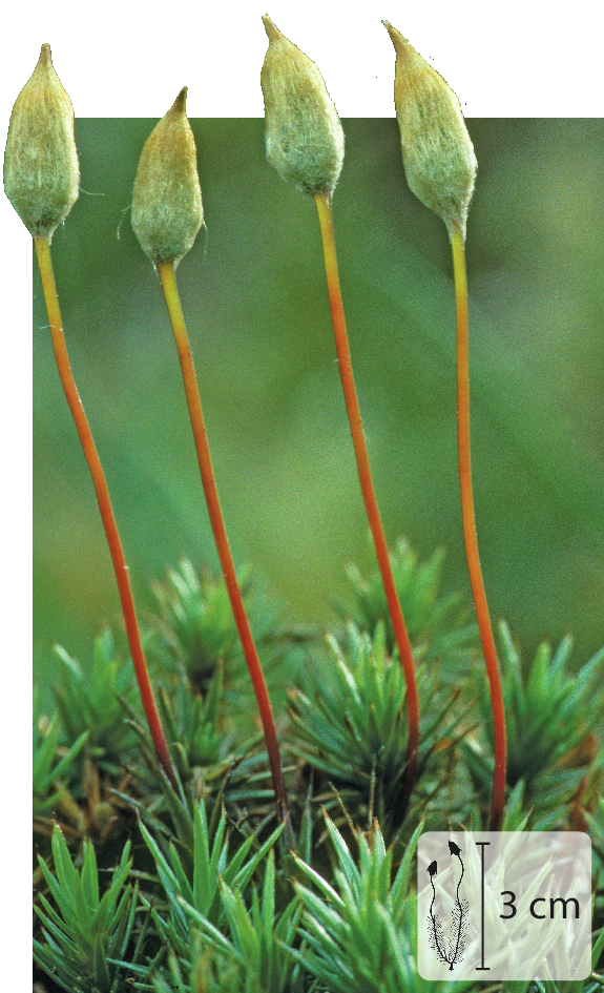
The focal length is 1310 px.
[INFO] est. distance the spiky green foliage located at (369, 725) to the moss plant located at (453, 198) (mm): 19
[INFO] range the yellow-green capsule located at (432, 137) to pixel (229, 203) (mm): 22
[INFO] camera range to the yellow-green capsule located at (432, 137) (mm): 41
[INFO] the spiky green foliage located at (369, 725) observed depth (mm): 48
